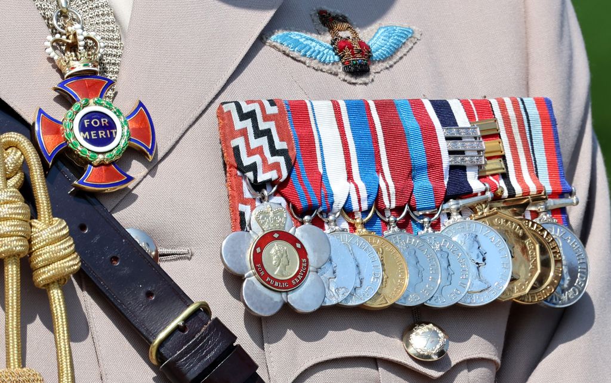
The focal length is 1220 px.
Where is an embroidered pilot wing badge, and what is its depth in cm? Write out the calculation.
Position in the image: (346, 47)
Edges: (265, 43), (410, 48)
Apparent size = √((410 - 265)² + (48 - 43)²) = 145 px
Actual size ≈ 6.4 cm
Depth = focal length × actual size / apparent size = 1220 × 6.4 / 145 = 53.8 cm
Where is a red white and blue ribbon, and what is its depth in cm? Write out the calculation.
Position in the image: (546, 151)
Edges: (535, 97), (565, 225)
Apparent size = √((565 - 535)² + (225 - 97)²) = 131 px
Actual size ≈ 6.1 cm
Depth = focal length × actual size / apparent size = 1220 × 6.1 / 131 = 56.8 cm
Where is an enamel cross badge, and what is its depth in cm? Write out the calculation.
Position in the image: (91, 117)
Edges: (67, 27), (113, 190)
Apparent size = √((113 - 67)² + (190 - 27)²) = 169 px
Actual size ≈ 6.6 cm
Depth = focal length × actual size / apparent size = 1220 × 6.6 / 169 = 47.6 cm
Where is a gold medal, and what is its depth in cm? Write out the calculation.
Position in the image: (544, 249)
Edges: (522, 197), (549, 295)
Apparent size = √((549 - 522)² + (295 - 197)²) = 102 px
Actual size ≈ 4.5 cm
Depth = focal length × actual size / apparent size = 1220 × 4.5 / 102 = 53.8 cm
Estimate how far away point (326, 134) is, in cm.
51.6
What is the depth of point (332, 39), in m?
0.54
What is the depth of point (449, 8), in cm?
58.7
